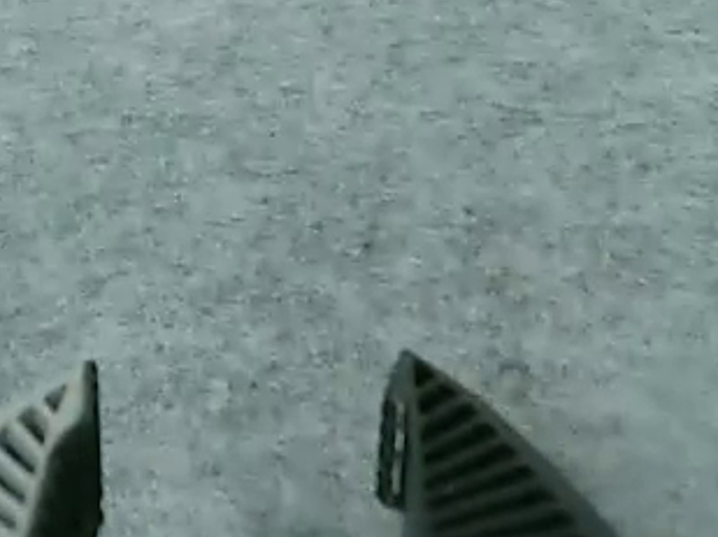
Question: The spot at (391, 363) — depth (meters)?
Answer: 0.254

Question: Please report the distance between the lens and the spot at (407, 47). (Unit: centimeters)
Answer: 33.6

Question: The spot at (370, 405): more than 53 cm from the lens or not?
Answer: No.

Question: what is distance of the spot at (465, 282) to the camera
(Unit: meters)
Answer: 0.272

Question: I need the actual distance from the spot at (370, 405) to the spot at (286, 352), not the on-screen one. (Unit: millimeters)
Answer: 24

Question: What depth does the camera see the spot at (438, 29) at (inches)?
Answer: 13.5

